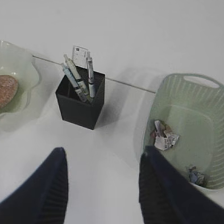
Prompt: Looking at this frame, should the TCP go left to align with the black pen holder at <80, 102>? (Y/N)
Response: Y

Prompt: The ruler at <79, 57>: how far in front of the fingers, along the direction the hand points (inches)? Number only.
Response: 16.1

Prompt: L/R offset to the ruler at <79, 57> from the tips (inches)? Number only. Use signs: + is left.
Response: 1.4

Prompt: If the gripper moves 18 inches in the direction it points, is it still short of the black pen holder at <80, 102>, or not? (Y/N)
Response: N

